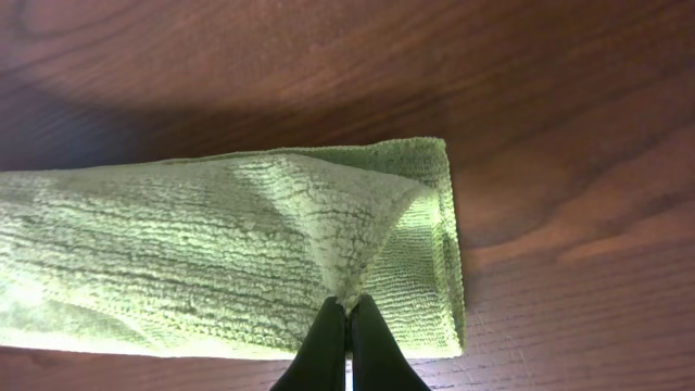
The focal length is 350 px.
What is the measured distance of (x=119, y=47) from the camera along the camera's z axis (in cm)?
22.3

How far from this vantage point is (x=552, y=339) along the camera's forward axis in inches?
5.91

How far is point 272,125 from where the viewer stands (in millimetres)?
190

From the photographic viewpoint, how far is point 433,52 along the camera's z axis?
0.538ft

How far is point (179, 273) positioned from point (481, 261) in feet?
0.412

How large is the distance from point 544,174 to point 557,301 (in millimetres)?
55

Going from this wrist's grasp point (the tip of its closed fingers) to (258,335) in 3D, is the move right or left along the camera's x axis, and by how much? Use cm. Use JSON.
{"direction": "left", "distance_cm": 2.9}

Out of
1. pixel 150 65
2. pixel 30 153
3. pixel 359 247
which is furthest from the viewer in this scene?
pixel 30 153

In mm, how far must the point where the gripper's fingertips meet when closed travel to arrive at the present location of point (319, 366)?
36

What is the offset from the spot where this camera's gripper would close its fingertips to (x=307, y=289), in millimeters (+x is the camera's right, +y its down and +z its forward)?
(-13, -1, 30)

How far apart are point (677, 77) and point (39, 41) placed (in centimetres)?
36.6

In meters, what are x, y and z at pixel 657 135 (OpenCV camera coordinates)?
(0.124, -0.023, 0.138)

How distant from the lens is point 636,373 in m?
0.141

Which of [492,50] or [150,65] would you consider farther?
[150,65]

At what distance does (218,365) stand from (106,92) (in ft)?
0.609

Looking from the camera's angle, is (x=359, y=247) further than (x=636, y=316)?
No

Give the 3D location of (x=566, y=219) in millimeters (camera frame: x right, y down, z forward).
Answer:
(94, 11, 148)

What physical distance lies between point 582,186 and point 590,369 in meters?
0.077

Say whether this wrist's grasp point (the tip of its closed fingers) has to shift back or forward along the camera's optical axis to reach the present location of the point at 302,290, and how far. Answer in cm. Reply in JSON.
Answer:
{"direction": "forward", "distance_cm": 3.0}

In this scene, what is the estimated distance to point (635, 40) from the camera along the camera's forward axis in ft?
0.459

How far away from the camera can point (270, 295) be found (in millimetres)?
124

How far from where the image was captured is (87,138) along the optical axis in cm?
23.2

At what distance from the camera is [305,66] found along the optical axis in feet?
0.603

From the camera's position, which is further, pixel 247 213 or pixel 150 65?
pixel 150 65

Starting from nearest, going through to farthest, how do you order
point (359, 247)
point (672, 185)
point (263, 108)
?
point (359, 247) < point (672, 185) < point (263, 108)

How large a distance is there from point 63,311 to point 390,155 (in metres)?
0.155

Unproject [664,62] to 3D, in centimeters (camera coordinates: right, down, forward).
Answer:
(12.6, -5.2, 13.7)
